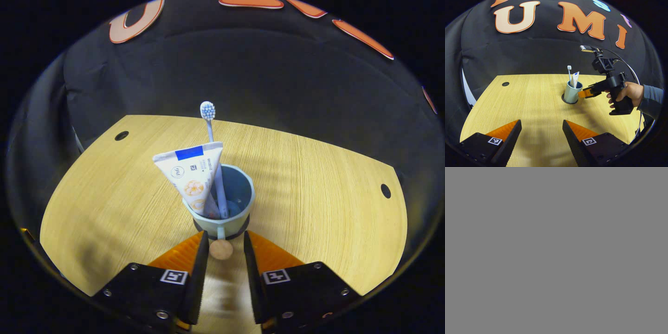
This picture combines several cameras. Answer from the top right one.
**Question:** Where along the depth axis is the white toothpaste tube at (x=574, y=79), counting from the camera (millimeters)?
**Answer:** 354 millimeters

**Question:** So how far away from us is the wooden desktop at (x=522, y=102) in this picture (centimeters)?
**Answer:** 37.9 centimeters

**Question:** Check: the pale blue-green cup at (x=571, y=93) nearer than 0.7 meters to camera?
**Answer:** yes

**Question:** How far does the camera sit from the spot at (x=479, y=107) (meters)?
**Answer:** 0.278 meters

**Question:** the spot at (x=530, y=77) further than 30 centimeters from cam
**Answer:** yes

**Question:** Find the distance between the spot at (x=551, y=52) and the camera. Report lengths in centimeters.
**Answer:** 53.2 centimeters

